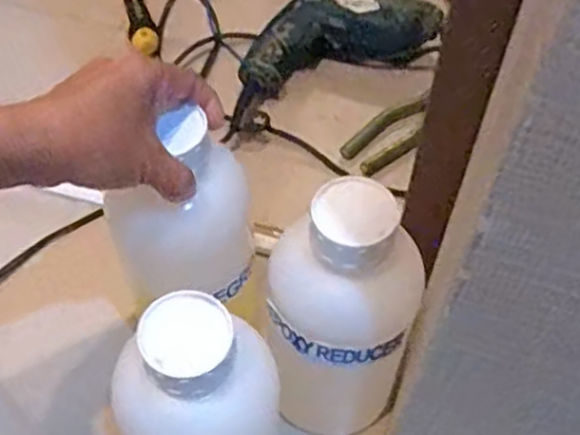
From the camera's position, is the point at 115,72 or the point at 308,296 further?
the point at 308,296

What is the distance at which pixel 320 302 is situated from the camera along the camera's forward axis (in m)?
0.433

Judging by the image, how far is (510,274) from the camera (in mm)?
310

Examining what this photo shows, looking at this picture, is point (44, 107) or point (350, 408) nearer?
point (44, 107)

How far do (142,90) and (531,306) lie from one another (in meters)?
0.215

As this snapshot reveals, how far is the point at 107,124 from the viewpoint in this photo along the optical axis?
14.23 inches

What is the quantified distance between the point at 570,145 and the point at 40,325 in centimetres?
48.5

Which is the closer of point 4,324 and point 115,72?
point 115,72

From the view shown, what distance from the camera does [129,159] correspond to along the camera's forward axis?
0.374 metres

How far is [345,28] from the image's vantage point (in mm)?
823

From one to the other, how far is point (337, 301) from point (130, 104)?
162mm

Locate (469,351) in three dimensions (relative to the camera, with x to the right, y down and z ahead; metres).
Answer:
(0.087, 0.066, 0.370)

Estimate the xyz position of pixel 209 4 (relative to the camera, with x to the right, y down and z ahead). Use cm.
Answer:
(-9.8, -25.7, 90.0)

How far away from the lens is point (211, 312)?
1.214ft

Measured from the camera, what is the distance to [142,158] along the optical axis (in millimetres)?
380

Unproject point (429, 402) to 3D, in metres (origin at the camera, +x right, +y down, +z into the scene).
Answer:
(0.080, 0.107, 0.433)

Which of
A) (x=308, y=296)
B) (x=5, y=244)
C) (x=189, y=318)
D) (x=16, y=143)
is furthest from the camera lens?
(x=5, y=244)

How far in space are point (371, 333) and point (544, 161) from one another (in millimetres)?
206

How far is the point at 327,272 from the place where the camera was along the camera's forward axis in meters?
0.431

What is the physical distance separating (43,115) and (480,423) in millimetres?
294

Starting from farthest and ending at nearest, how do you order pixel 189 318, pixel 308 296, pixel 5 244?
pixel 5 244, pixel 308 296, pixel 189 318

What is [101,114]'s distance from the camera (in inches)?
14.13
